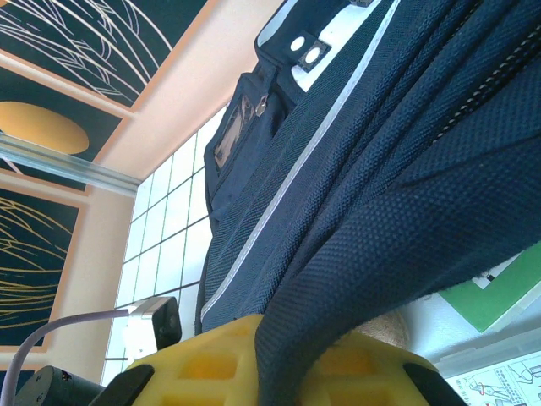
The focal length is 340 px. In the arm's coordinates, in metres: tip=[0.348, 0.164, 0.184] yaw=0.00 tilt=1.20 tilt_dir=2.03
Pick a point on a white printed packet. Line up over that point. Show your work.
White printed packet: pixel (499, 372)
Where the gripper would land: (474, 356)
Gap right in the picture ≈ 0.010 m
Gap up in the picture ≈ -0.008 m
Picture right, in the arm's axes = (cos(yaw), sin(yaw)) = (cos(0.00), sin(0.00)) = (1.000, 0.000)
Picture up, in the arm's axes = (-sin(yaw), cos(yaw)) = (0.000, 1.000)
Move = gap right × picture right + gap up × picture up = 0.010 × (1.000, 0.000) + (-0.008) × (0.000, 1.000) = (0.010, -0.008) m
Target = tip + move = (0.348, 0.164) + (0.010, -0.008) = (0.358, 0.156) m
Distance to move = √(0.010² + (-0.008)²) = 0.013 m
Lined up before the move (within 0.02 m)? 0.013 < 0.02, so yes
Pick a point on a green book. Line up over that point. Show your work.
Green book: pixel (499, 299)
Where the gripper would land: (474, 356)
Gap right in the picture ≈ 0.020 m
Gap up in the picture ≈ 0.024 m
Picture right, in the arm's axes = (cos(yaw), sin(yaw)) = (cos(0.00), sin(0.00)) = (1.000, 0.000)
Picture up, in the arm's axes = (-sin(yaw), cos(yaw)) = (0.000, 1.000)
Move = gap right × picture right + gap up × picture up = 0.020 × (1.000, 0.000) + 0.024 × (0.000, 1.000) = (0.020, 0.024) m
Target = tip + move = (0.348, 0.164) + (0.020, 0.024) = (0.368, 0.188) m
Distance to move = √(0.020² + 0.024²) = 0.031 m
Lined up before the move (within 0.02 m)? 0.031 ≥ 0.02, so no
